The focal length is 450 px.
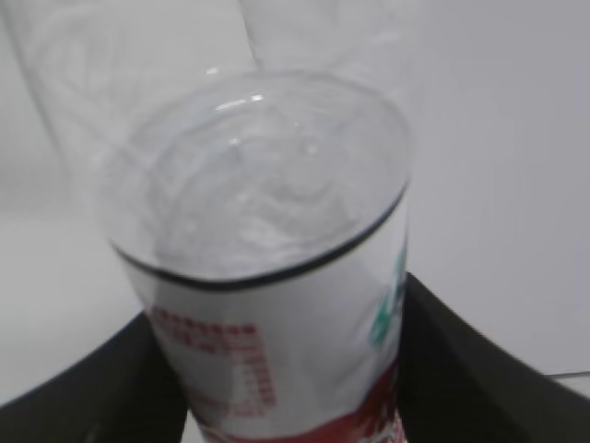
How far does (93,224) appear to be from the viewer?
0.275m

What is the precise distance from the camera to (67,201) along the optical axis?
26.8cm

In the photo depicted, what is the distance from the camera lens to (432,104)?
13.00 inches

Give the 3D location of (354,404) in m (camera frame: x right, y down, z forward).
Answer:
(0.011, 0.037, 0.085)

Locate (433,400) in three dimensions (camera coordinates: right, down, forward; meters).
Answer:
(0.024, 0.035, 0.081)

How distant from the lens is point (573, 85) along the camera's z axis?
273 millimetres

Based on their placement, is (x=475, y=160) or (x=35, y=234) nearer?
(x=35, y=234)

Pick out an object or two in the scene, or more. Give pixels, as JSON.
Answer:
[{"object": "bottle", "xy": [277, 277]}]

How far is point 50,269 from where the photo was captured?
24.9cm

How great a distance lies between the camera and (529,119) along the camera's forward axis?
0.291 m

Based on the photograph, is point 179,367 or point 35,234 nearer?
point 179,367

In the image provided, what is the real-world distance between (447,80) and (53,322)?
0.290 meters

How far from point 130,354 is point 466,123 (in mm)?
290

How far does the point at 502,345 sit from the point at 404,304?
10.28 inches

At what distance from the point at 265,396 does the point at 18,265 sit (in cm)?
21.6

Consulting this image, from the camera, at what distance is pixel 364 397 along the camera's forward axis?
86 millimetres

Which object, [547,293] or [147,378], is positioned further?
[547,293]

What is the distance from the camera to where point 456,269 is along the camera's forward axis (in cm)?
33.2
